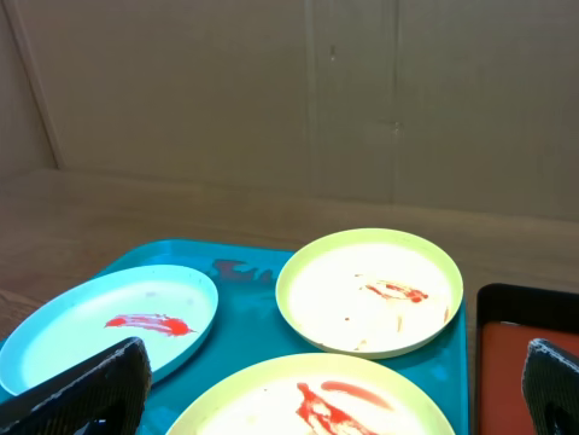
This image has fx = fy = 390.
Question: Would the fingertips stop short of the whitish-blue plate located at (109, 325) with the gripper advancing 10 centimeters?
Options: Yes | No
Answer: Yes

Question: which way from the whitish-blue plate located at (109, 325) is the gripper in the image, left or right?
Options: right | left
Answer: right

